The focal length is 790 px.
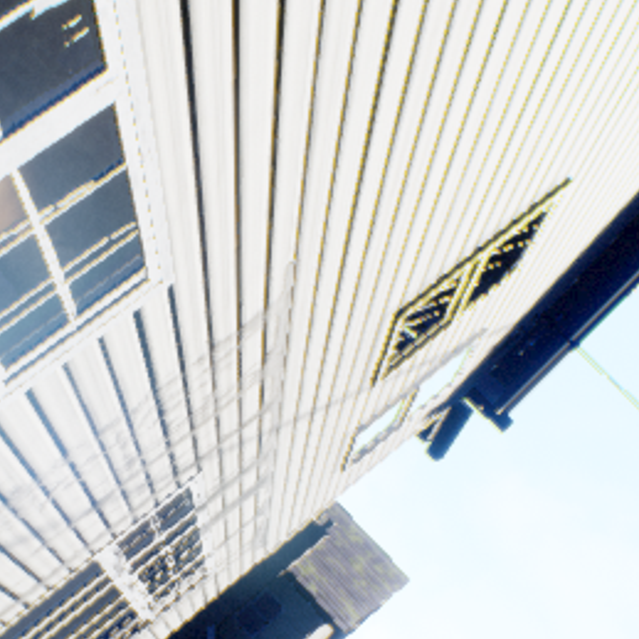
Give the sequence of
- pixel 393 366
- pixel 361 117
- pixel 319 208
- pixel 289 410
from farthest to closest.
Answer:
pixel 393 366
pixel 289 410
pixel 319 208
pixel 361 117

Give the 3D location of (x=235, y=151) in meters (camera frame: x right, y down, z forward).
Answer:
(-0.30, -0.53, 2.77)

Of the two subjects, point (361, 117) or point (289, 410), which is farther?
point (289, 410)

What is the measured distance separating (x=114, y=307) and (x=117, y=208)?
0.33m

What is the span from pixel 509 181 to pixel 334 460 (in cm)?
319

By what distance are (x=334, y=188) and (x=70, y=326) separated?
51.2 inches

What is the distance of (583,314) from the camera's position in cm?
917

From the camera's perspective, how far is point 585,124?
5463mm

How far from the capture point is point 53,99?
79.7 inches

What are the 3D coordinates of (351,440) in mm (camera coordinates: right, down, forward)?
(253, 1125, 7233)

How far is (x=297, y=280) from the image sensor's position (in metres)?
3.87

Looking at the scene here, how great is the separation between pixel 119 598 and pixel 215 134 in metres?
5.48

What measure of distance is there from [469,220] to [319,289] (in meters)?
1.38

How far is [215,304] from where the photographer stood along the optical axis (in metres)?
3.41

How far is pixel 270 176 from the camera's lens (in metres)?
3.04

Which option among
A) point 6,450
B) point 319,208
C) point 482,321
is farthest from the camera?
point 482,321

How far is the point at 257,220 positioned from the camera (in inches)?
126

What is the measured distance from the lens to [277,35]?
2.54 meters

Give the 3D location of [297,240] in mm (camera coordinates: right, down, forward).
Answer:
(-126, -310, 3578)

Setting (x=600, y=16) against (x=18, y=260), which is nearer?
(x=600, y=16)

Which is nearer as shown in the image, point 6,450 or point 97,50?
point 97,50

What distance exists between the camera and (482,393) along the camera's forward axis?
9795mm

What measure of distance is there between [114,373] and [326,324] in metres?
1.69
